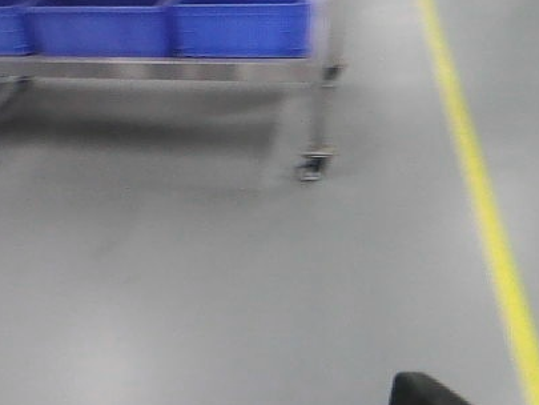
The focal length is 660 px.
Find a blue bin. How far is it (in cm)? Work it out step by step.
Location: (229, 16)
Edges: (175, 17), (309, 14)
Apparent size = √((309 - 175)² + (17 - 14)²) = 134 px
True size ≈ 40.6 cm
Distance = focal length · true size / apparent size = 660 · 40.6 / 134 = 200.0 cm
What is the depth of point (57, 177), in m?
2.286
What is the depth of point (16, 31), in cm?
213.2
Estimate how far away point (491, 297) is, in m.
1.622
